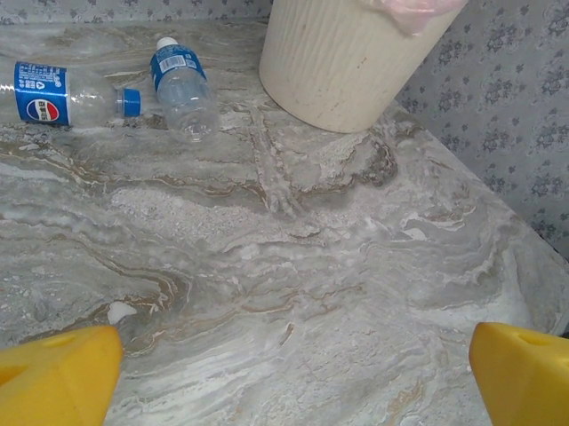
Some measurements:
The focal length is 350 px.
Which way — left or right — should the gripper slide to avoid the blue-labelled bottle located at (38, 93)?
right
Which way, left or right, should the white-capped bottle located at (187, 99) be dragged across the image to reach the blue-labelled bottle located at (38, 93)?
left
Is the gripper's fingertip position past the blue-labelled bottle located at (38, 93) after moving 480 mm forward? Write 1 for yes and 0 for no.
1
